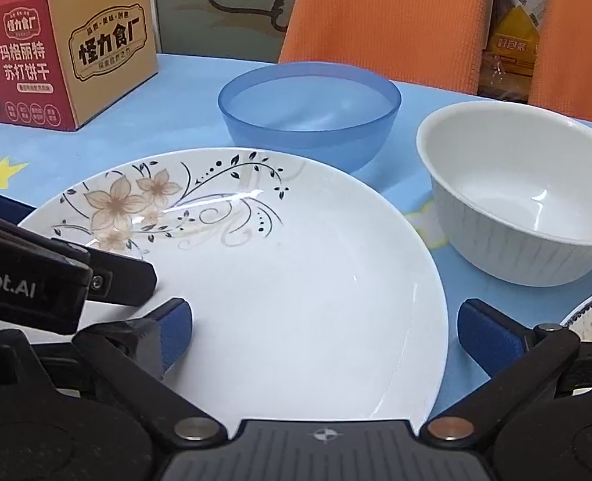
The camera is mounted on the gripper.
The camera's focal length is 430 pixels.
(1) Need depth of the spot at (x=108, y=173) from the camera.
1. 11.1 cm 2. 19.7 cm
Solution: 2
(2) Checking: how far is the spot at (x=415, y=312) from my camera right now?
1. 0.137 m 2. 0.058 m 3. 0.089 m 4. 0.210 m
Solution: 1
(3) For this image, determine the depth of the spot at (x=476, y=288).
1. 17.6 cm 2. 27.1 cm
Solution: 1
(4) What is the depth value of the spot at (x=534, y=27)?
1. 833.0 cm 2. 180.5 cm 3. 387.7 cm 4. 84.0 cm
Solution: 4
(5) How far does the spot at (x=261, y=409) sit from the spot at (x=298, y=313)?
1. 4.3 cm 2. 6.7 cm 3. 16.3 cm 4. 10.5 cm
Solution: 1
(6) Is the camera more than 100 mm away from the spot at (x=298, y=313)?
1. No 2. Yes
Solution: 2
